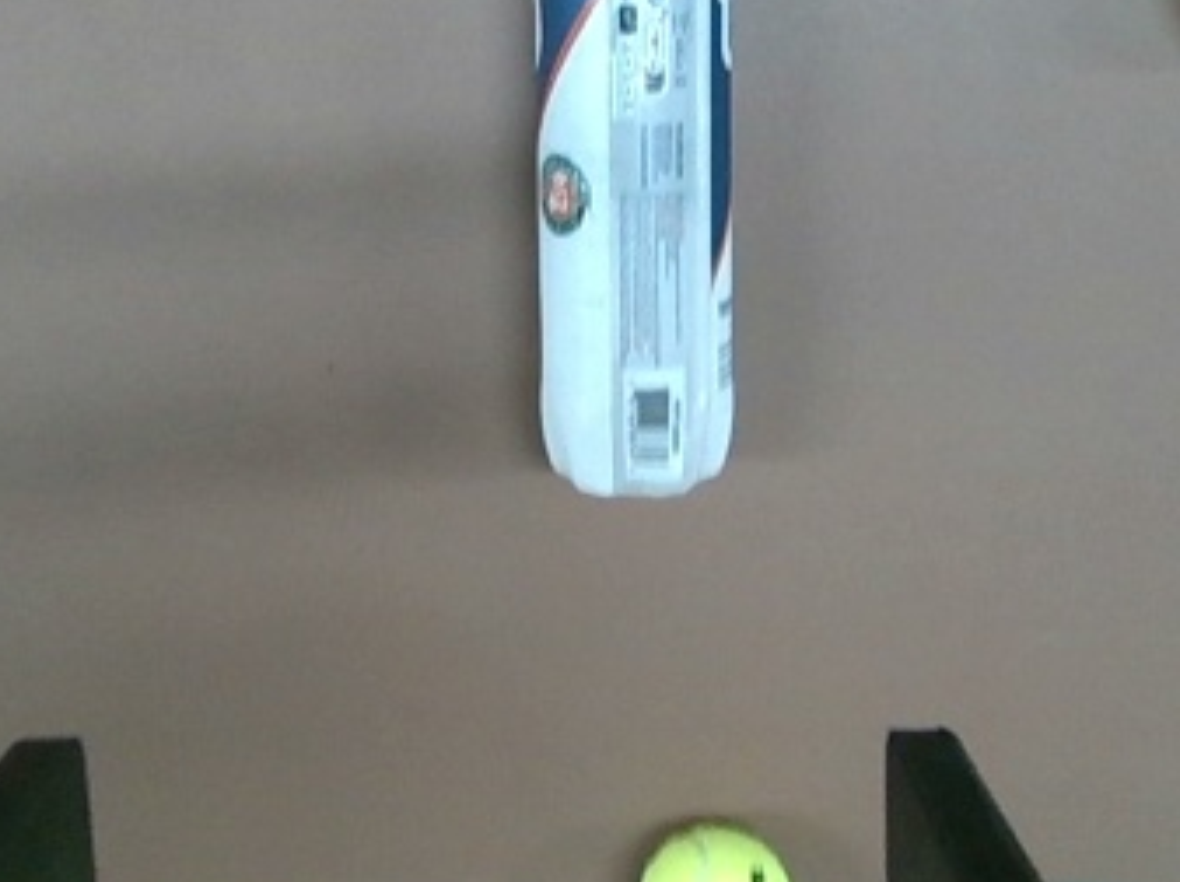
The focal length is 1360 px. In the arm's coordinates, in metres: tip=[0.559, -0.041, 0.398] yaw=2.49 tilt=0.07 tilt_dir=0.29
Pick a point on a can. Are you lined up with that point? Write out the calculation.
Can: at (628, 1)
Where the gripper would land: (580, 262)
Error right in the image ~ 0.018 m
Error up in the image ~ 0.093 m
Image right, in the arm's axes = (cos(yaw), sin(yaw)) = (cos(2.49), sin(2.49)) = (-0.795, 0.606)
Image up, in the arm's axes = (-sin(yaw), cos(yaw)) = (-0.606, -0.795)
Move = error right * image right + error up * image up = 0.018 * (-0.795, 0.606) + 0.093 * (-0.606, -0.795) = (-0.071, -0.063) m
Target = tip + move = (0.559, -0.041) + (-0.071, -0.063) = (0.488, -0.104) m
Distance to move = sqrt((-0.071)**2 + (-0.063)**2) = 0.095 m
Lined up (within 0.02 m)? 0.095 >= 0.02, so no
